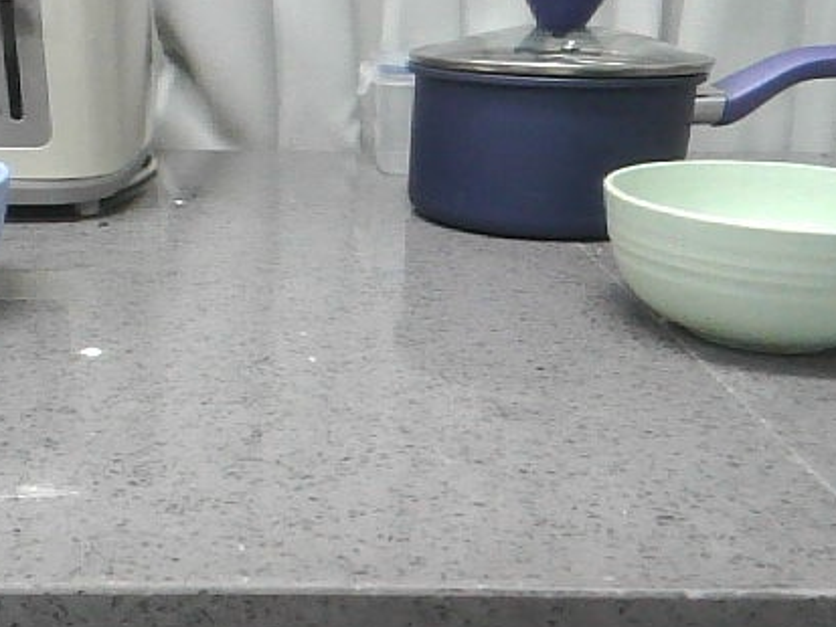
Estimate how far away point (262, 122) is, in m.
0.86
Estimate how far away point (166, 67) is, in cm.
88.5
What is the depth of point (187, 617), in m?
0.25
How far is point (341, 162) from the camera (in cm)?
83.2
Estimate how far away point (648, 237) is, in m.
0.37
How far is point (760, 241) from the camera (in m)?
0.34
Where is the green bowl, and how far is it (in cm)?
(780, 257), 34.1 cm
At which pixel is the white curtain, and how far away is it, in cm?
(256, 45), 83.8 cm
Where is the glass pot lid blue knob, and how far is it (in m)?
(567, 1), 0.553 m
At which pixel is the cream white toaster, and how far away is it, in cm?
(35, 59), 54.4 cm
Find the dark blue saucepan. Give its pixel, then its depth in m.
(525, 134), 0.525 m
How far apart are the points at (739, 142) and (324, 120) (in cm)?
34.8
